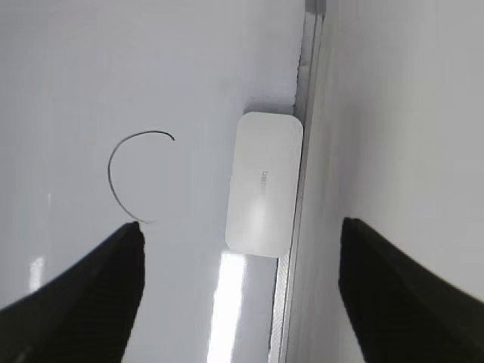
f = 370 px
Measure the sideways offset of the eraser at (262, 182) from the jaws. I need it in centimetres. Format: JSON Use signs: + is right.
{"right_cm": 2.6}
Still short of the eraser at (262, 182) after the jaws advance 30 cm straight ahead? Format: JSON
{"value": false}
